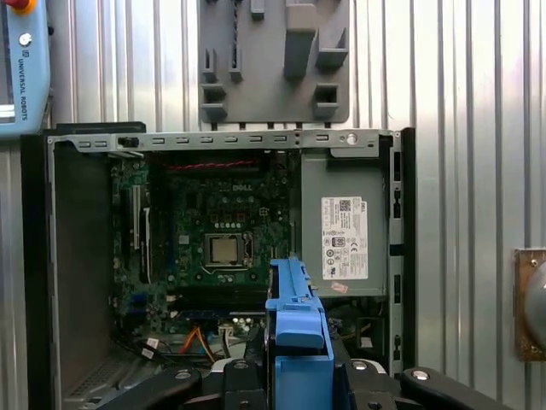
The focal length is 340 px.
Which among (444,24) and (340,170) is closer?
(340,170)

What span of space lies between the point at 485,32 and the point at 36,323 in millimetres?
642

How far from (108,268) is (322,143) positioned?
33.4 cm

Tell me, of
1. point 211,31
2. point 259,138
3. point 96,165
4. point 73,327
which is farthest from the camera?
point 211,31

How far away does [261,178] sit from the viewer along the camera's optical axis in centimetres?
44.7

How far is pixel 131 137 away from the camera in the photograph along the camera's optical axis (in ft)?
1.000

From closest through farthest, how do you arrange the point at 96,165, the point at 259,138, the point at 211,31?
the point at 259,138, the point at 96,165, the point at 211,31

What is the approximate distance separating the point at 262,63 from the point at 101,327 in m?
0.408

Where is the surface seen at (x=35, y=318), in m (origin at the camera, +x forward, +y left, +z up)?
(0.310, 0.221, -0.101)

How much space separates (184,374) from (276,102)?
1.354 ft

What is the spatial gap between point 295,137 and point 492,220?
34.1 centimetres

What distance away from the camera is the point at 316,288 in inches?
12.49

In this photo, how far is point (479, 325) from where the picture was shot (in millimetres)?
472

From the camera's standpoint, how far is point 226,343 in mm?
425

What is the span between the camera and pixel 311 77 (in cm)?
46.4

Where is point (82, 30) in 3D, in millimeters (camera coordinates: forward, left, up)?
(473, 271, 253)

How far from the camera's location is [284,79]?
0.465 metres

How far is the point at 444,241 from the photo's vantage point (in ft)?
1.545

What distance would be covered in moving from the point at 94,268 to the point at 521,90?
24.21 inches

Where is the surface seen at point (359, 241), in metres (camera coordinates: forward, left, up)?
(0.317, -0.081, -0.030)

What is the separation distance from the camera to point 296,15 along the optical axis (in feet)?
1.068

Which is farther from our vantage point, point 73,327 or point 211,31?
point 211,31

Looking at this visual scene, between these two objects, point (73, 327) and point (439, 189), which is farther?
point (439, 189)
